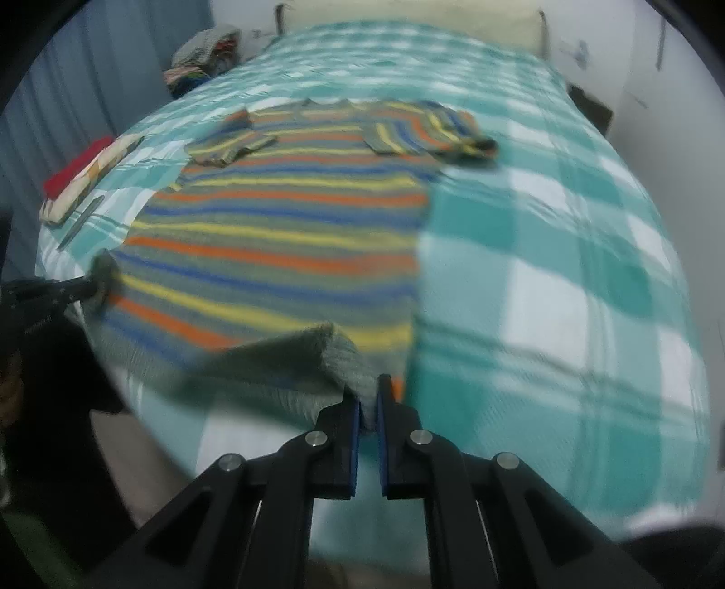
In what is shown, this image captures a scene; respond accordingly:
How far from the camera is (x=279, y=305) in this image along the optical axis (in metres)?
0.195

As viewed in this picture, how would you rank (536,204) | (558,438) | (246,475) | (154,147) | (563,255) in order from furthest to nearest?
(154,147) → (536,204) → (563,255) → (558,438) → (246,475)

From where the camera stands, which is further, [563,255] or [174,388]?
[563,255]

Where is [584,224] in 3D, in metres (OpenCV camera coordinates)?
(0.237, -0.094, 0.225)

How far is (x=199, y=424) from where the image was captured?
159mm

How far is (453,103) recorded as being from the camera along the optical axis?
387 mm

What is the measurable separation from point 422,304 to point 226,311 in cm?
14.6

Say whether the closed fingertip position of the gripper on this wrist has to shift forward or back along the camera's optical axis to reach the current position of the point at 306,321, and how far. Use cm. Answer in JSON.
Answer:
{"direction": "forward", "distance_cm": 5.9}

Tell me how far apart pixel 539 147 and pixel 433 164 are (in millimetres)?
207

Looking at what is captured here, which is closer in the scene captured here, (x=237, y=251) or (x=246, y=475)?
(x=246, y=475)

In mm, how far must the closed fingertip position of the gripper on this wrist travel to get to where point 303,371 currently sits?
48

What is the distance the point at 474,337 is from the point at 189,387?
0.206 metres

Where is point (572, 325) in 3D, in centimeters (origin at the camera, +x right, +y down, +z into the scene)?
(15.9, 1.0, 17.3)

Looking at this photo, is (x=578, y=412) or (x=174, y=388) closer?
(x=578, y=412)

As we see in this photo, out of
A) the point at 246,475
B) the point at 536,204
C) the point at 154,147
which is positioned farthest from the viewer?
the point at 154,147

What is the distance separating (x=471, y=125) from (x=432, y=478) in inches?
16.43

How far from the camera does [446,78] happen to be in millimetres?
513

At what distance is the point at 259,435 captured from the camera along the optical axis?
0.155 metres

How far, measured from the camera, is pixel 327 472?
0.223 feet

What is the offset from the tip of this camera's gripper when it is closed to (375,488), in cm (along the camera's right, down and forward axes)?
(0.4, 6.2, 0.5)

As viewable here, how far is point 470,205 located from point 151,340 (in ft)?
1.028

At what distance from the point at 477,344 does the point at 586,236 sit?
18.9cm

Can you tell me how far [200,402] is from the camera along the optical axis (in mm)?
167

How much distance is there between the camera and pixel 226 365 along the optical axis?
6.69 inches

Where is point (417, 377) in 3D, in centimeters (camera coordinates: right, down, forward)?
(3.1, 4.0, 16.7)

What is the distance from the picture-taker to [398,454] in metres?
0.075

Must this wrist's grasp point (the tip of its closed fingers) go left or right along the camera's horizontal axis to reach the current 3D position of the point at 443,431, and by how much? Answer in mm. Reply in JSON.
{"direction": "right", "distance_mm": 44}
